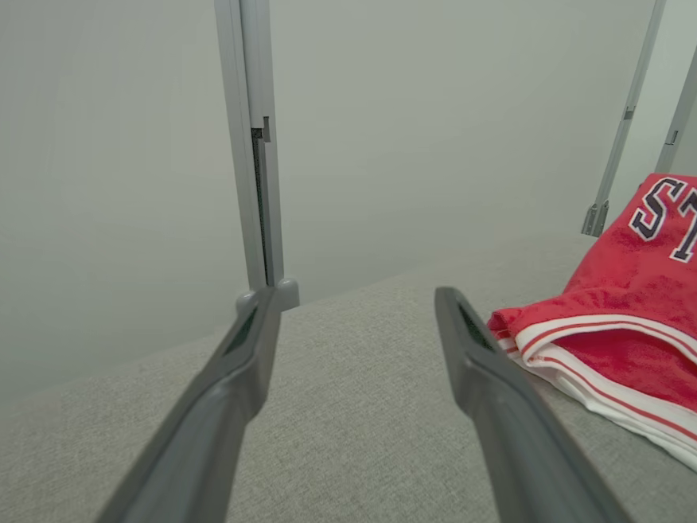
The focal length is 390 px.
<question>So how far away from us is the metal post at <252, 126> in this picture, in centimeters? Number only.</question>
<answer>55.0</answer>
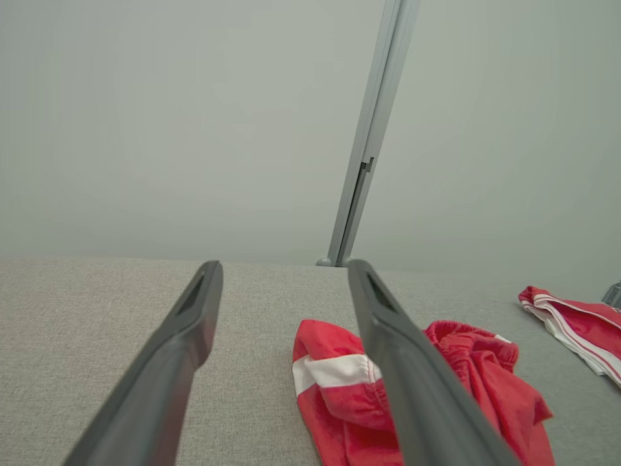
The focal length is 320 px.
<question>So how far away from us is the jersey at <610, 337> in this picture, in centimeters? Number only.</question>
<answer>39.1</answer>
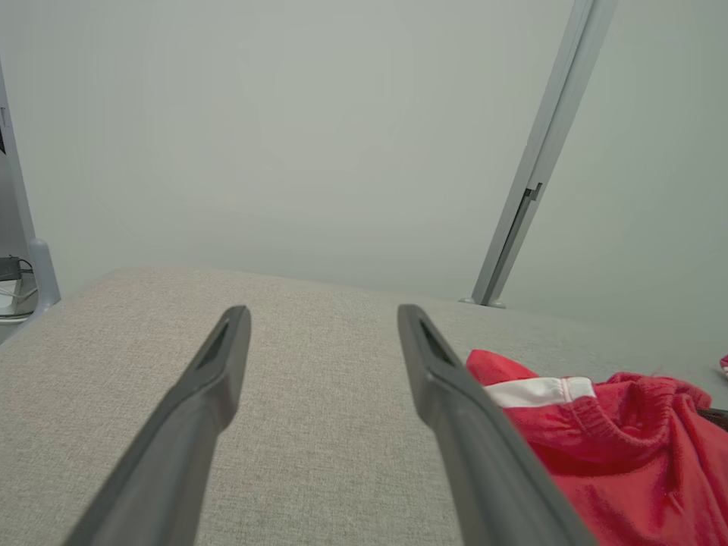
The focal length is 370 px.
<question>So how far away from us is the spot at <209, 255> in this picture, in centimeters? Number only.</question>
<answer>77.9</answer>
